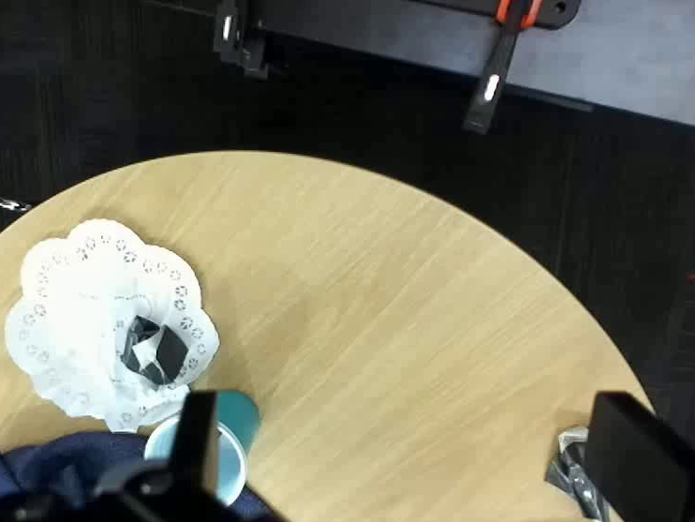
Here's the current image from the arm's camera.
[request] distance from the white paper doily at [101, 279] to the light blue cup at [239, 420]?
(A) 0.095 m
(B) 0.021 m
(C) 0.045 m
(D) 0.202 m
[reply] (D)
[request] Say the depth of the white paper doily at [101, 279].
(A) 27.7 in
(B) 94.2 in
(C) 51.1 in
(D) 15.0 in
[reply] (A)
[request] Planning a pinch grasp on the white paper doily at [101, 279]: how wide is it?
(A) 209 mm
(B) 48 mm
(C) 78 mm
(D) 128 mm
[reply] (A)
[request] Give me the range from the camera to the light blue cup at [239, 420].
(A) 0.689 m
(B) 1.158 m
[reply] (A)
